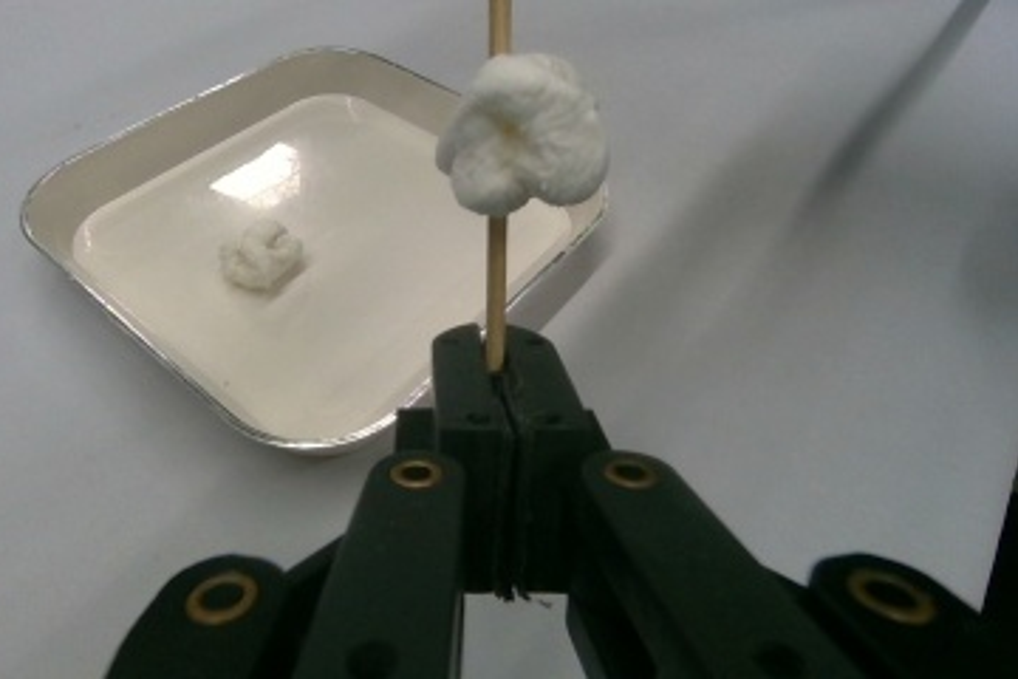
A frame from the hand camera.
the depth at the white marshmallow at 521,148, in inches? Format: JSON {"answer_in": 3.5}
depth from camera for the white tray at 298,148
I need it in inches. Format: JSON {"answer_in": 9.5}
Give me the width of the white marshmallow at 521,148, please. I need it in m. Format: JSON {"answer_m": 0.023}
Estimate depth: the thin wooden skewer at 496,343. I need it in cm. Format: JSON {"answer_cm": 9.7}
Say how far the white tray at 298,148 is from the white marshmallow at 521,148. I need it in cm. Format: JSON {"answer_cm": 17.2}
